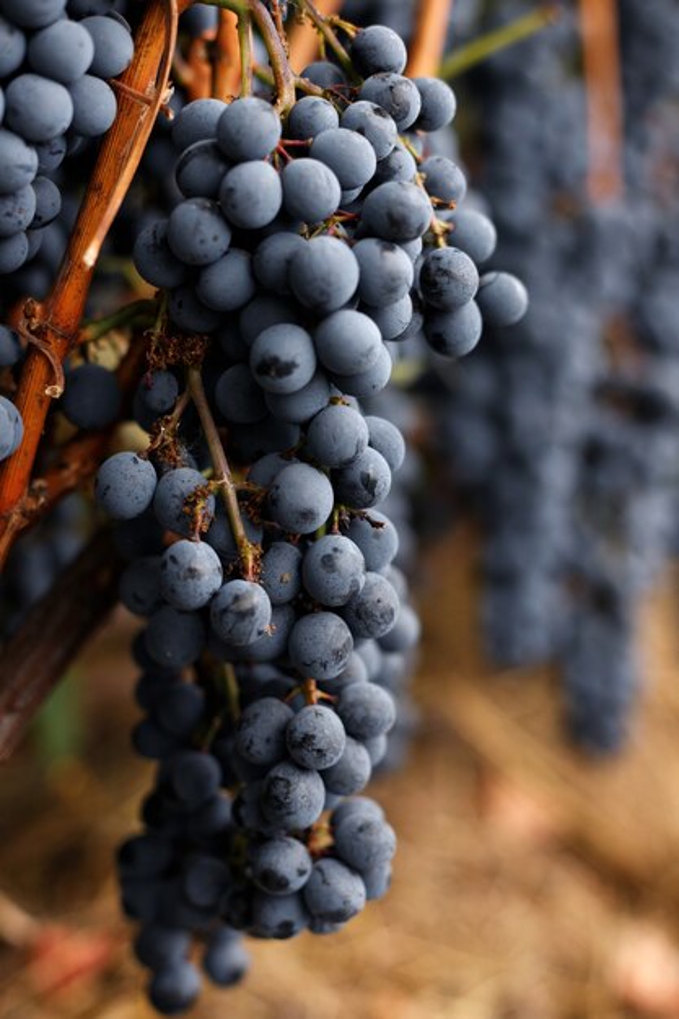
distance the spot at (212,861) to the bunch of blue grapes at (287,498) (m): 0.12
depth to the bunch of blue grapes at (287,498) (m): 0.31
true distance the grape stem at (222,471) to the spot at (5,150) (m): 0.08
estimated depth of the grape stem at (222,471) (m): 0.32
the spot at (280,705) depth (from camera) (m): 0.34
